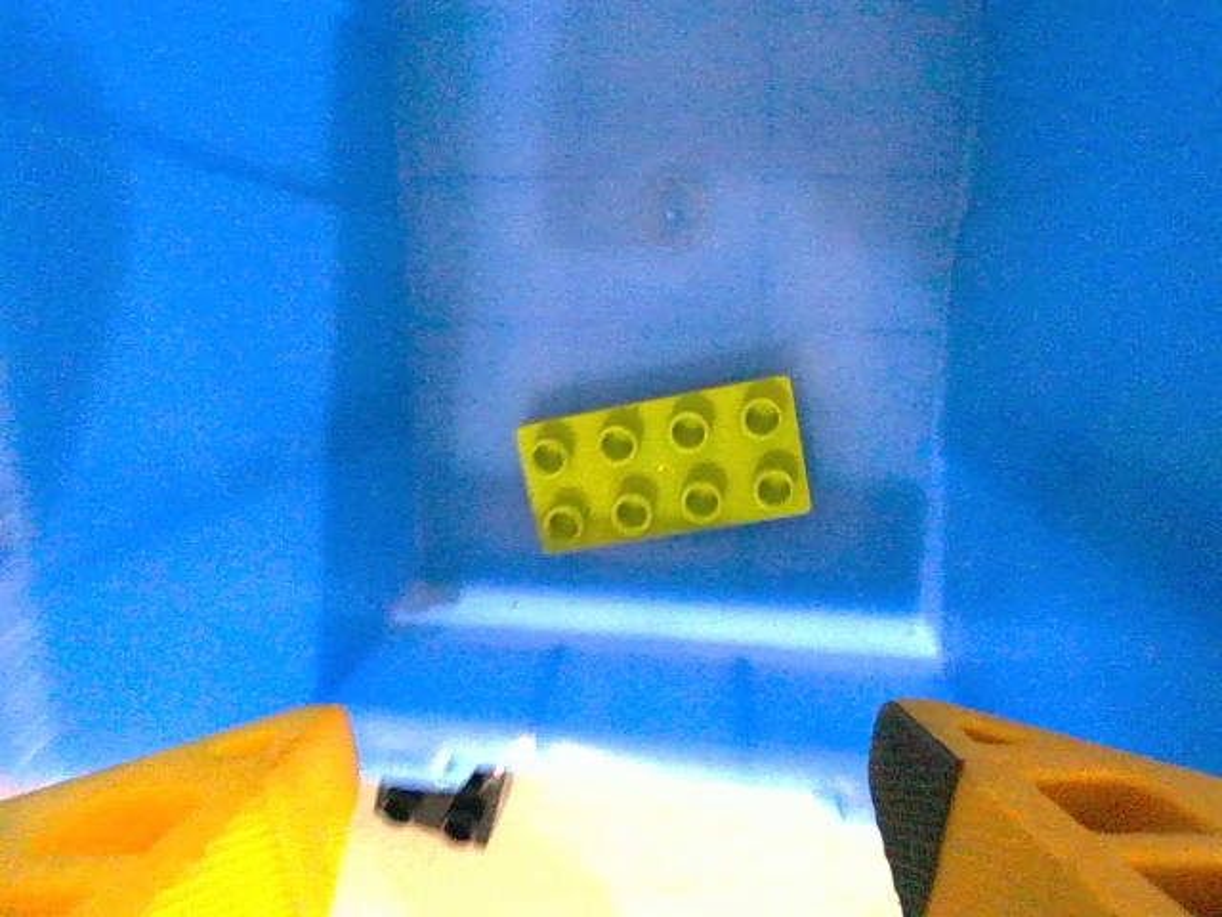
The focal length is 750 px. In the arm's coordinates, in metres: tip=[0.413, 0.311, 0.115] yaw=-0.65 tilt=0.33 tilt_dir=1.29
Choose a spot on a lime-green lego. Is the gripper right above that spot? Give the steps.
Lime-green lego: pixel (665, 461)
Spot straight below the gripper: (658, 547)
Gap right in the image ≈ 0.002 m
Gap up in the image ≈ 0.022 m
Image right, in the arm's axes = (cos(yaw), sin(yaw)) = (cos(-0.65), sin(-0.65)) = (0.796, -0.605)
Image up, in the arm's axes = (-sin(yaw), cos(yaw)) = (0.605, 0.796)
Move = gap right × image right + gap up × image up = 0.002 × (0.796, -0.605) + 0.022 × (0.605, 0.796) = (0.015, 0.016) m
Target = tip + move = (0.413, 0.311) + (0.015, 0.016) = (0.428, 0.327) m
Length of the move = √(0.015² + 0.016²) = 0.022 m
Lined up (within 0.02 m)? 0.022 ≥ 0.02, so no
